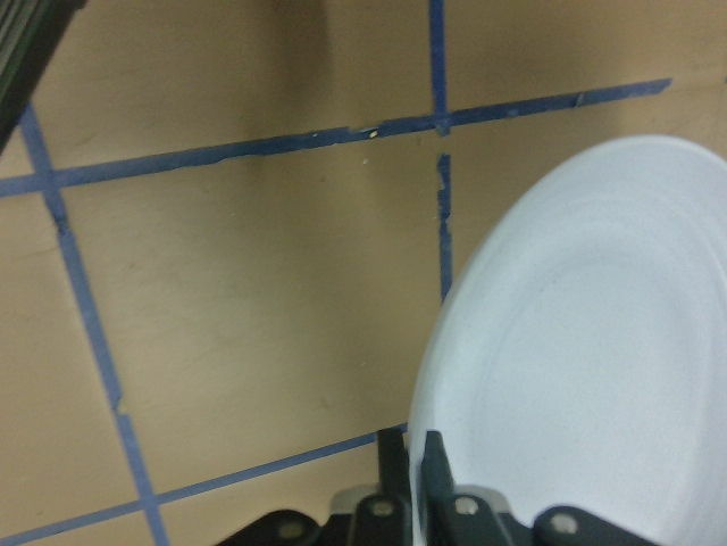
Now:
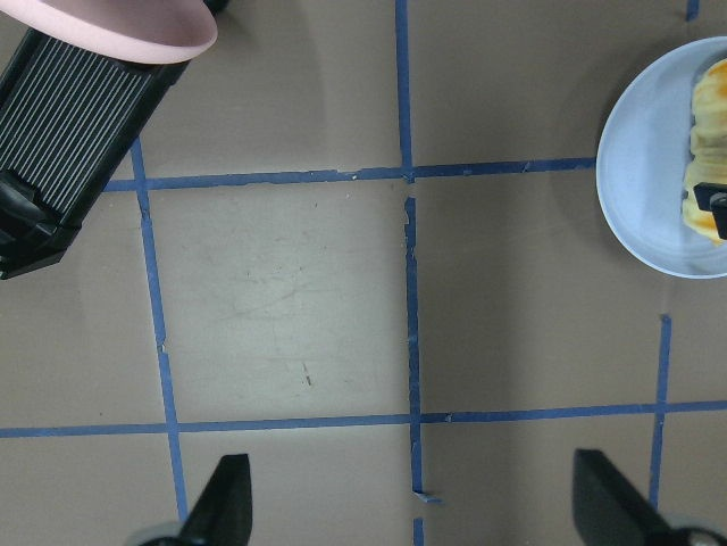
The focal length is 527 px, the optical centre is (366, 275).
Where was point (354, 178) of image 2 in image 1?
[373, 135]
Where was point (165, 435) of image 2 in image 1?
[140, 513]
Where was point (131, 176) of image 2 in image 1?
[27, 170]
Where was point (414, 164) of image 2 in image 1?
[448, 109]
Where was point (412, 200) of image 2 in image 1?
[447, 158]
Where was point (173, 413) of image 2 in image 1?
[147, 485]
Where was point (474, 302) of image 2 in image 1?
hidden
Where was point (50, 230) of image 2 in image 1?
out of view
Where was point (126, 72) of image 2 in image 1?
out of view
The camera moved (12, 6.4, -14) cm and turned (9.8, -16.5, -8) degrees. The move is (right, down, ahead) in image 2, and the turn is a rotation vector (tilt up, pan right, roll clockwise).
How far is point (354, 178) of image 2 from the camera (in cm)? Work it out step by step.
In image 1: (373, 135)
Lens distortion: small
Without the rotation = (373, 135) rotated by (-9.8, 16.5, 8) degrees = (541, 237)
Disparity in x = 541 - 354 = 187 px
Pixels from centre = 541 - 366 = 175 px
Depth = (focal length * move right - pixels from centre * move ahead) / disparity = (527 * 12 - 175 * (-14)) / 187 = (6324 - (-2450)) / 187 = 8774 / 187 = 46.9 cm
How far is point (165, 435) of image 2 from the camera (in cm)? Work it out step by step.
In image 1: (140, 513)
Lens distortion: small
Without the rotation = (140, 513) rotated by (-9.8, 16.5, 8) degrees = (256, 579)
Disparity in y = 579 - 435 = 144 px
Pixels from centre = 579 - 275 = 304 px
Depth = (focal length * move down - pixels from centre * move ahead) / disparity = (527 * 6.4 - 304 * (-14)) / 144 = (3372.8 - (-4256)) / 144 = 7628.8 / 144 = 53.0 cm
